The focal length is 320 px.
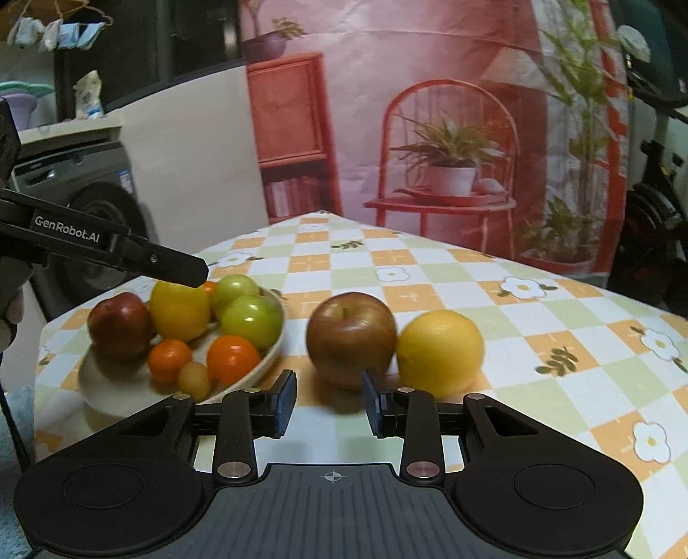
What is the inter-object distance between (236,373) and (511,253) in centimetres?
95.3

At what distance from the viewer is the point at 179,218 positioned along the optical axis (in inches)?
46.85

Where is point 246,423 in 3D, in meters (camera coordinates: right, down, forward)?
(-0.022, 0.032, 0.078)

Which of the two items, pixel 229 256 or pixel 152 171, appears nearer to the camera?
pixel 229 256

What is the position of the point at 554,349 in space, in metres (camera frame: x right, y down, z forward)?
(0.189, 0.041, 0.219)

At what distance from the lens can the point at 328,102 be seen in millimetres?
713

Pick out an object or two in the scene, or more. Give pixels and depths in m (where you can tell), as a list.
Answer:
- dark red apple (121,327): 0.227 m
- lemon (181,314): 0.248 m
- washing machine (100,212)
- yellow citrus (441,351): 0.175 m

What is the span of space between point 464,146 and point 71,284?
123.3cm

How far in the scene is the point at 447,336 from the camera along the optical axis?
0.177 metres

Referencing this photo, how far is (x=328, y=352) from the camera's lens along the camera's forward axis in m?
0.193

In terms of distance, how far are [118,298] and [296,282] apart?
20.0 cm

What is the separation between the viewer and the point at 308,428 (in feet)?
0.628

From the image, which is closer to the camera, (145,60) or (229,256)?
(229,256)

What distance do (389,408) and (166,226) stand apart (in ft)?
4.452

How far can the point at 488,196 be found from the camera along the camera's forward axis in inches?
31.89

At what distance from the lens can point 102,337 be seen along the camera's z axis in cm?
22.2

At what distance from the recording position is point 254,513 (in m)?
0.044

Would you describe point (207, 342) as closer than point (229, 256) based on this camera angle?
Yes
